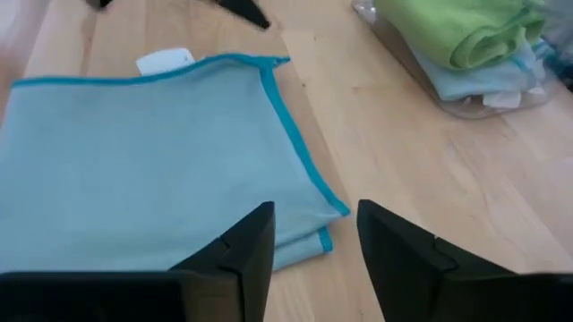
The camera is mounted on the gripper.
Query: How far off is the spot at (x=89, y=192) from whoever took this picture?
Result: approximately 188 millimetres
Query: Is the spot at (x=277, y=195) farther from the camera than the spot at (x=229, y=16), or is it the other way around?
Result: the spot at (x=229, y=16)
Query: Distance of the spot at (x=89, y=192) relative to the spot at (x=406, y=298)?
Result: approximately 198 millimetres
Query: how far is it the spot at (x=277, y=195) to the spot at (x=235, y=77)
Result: approximately 129 millimetres
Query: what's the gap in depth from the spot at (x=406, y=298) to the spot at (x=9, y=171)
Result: approximately 118 millimetres
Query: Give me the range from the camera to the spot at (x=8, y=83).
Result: approximately 234 millimetres
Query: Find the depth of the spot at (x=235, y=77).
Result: approximately 270 millimetres
